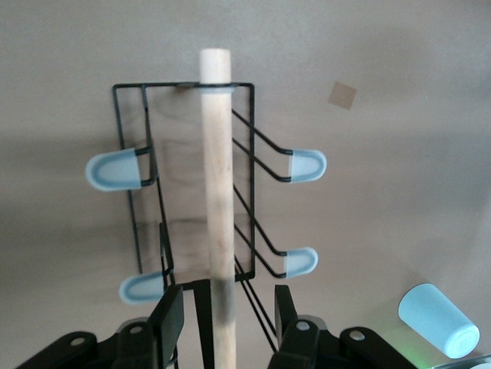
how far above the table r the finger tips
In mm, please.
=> around 178 millimeters
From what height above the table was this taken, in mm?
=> around 311 millimeters
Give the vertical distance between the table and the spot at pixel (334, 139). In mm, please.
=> around 0 millimeters
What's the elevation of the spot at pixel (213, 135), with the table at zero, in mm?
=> around 172 millimeters
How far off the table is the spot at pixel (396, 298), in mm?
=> around 0 millimeters
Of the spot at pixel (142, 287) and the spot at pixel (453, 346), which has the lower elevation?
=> the spot at pixel (453, 346)
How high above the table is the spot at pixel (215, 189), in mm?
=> around 172 millimeters
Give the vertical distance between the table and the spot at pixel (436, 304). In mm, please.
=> around 37 millimeters
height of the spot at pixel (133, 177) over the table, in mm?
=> around 151 millimeters
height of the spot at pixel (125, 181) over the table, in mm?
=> around 151 millimeters
